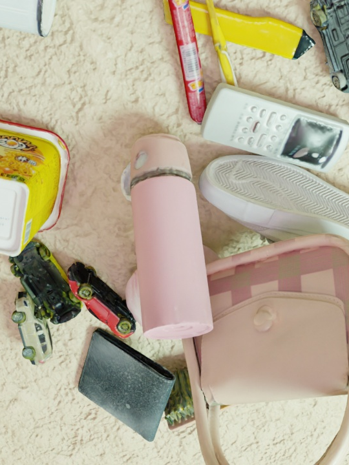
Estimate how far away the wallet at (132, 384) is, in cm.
71.7
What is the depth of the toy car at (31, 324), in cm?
70.1
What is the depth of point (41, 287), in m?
0.665
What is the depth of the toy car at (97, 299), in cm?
68.1
